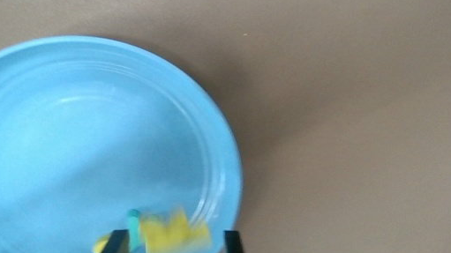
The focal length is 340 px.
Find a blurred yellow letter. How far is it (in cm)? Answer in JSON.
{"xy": [168, 234], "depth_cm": 24.0}
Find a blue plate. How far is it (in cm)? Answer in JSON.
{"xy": [44, 142], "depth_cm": 22.3}
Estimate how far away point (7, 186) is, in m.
0.23
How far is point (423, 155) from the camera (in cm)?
27.3
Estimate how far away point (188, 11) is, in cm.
21.9
